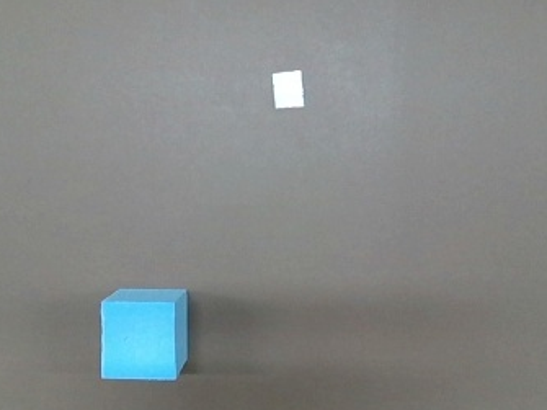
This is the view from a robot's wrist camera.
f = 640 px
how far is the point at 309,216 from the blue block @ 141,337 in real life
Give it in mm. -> approx. 170 millimeters
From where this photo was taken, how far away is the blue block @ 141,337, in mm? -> approx. 482 millimeters
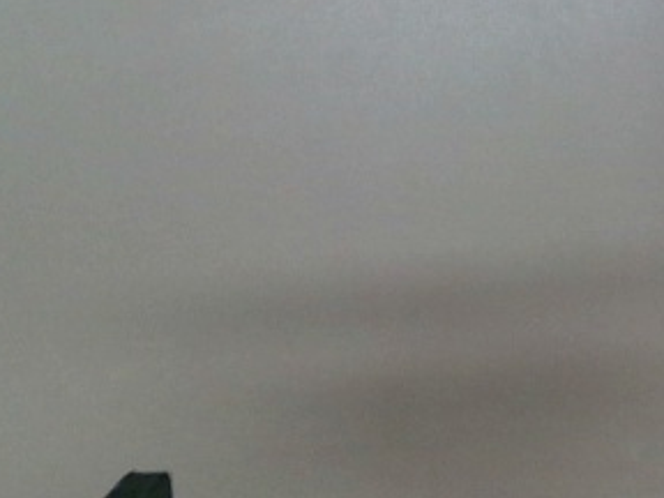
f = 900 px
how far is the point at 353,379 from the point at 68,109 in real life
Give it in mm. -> approx. 256 millimeters
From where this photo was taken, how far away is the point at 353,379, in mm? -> approx. 615 millimeters
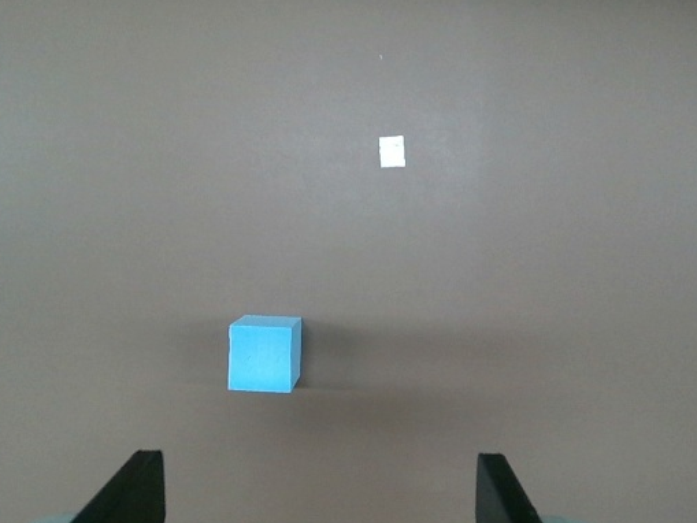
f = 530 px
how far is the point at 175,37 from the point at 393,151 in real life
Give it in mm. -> approx. 244 millimeters
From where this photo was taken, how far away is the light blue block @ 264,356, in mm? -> approx. 486 millimeters
